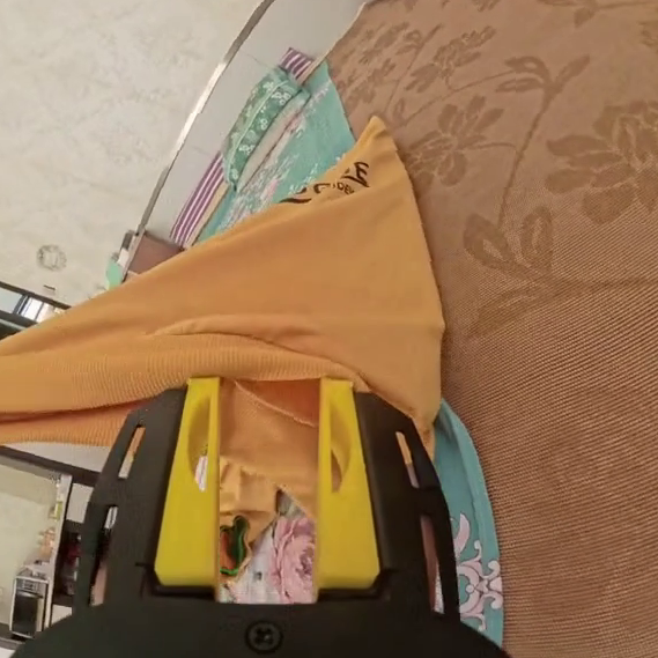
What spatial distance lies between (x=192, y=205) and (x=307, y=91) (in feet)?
3.127

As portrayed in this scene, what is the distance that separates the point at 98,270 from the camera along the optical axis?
1940 millimetres

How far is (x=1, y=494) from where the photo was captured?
5.322 ft

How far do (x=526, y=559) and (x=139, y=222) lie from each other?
219.4 centimetres

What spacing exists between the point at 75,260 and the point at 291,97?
184.9 cm

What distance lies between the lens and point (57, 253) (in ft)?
5.751

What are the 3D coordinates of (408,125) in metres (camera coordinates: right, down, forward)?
(0.149, -0.350, 0.510)

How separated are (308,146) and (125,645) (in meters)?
0.995

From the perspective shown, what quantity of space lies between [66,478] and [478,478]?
323.6cm

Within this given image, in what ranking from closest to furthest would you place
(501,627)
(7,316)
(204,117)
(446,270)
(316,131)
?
1. (501,627)
2. (446,270)
3. (316,131)
4. (204,117)
5. (7,316)

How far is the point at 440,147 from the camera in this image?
42.7 cm

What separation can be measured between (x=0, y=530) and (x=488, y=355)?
358.3 centimetres

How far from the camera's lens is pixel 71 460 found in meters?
2.127

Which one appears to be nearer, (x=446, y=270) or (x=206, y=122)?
(x=446, y=270)

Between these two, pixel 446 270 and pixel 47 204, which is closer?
pixel 446 270

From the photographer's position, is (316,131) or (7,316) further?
(7,316)

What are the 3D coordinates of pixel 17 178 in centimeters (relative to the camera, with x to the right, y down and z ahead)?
(-177.2, -102.9, 126.6)

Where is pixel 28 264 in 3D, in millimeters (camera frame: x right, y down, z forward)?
(-2189, -602, 1738)

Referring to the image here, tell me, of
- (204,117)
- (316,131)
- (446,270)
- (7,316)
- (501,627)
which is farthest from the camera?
(7,316)

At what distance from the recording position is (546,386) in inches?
8.31

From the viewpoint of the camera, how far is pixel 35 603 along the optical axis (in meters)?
1.242

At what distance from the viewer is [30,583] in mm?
1330

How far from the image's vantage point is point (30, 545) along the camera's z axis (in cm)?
158.7
